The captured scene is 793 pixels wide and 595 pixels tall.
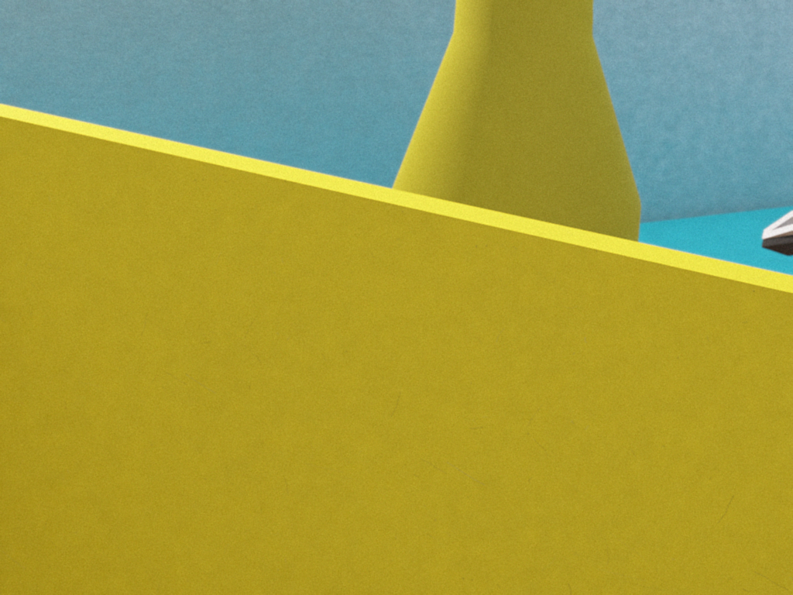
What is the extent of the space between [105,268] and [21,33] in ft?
7.35

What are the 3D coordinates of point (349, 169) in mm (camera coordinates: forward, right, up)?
(2701, -89, 243)

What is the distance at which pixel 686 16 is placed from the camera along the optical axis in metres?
2.88

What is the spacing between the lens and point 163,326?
26.2cm

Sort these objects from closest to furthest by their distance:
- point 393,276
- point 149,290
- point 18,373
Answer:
point 393,276, point 149,290, point 18,373

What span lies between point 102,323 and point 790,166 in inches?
117.63

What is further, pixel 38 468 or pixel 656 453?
pixel 38 468

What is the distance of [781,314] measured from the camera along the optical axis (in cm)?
19.0

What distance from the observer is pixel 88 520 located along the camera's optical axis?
0.29 meters

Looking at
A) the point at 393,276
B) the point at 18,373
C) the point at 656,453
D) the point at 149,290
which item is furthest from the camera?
the point at 18,373

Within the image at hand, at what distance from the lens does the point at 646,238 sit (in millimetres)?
2903

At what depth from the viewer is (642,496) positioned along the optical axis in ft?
0.69

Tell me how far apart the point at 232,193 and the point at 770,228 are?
200 millimetres

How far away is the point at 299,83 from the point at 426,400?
2.42 m

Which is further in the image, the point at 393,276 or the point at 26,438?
the point at 26,438

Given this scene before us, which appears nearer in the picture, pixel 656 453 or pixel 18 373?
pixel 656 453

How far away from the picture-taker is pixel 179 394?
265mm

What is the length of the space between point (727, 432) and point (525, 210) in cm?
12.3

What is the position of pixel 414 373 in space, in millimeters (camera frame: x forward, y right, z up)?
(230, 3, -12)

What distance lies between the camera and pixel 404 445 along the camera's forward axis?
0.773 feet

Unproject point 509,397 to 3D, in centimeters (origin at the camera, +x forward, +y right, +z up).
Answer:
(22.0, 1.7, -1.5)

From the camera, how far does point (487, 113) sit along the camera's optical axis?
0.32 meters

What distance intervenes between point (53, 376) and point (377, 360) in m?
0.08
